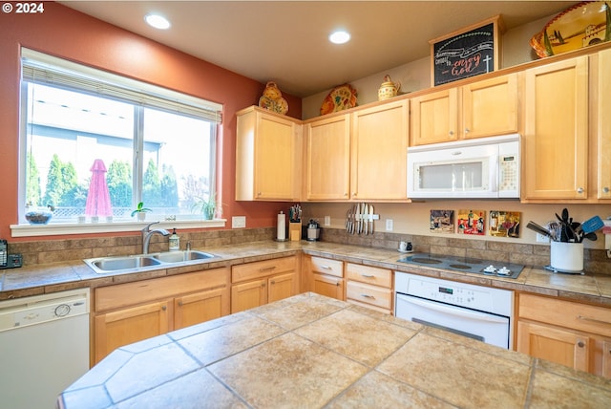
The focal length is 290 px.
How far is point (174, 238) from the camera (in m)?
2.457
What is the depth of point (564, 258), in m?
1.802
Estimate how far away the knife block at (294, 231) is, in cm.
331.1
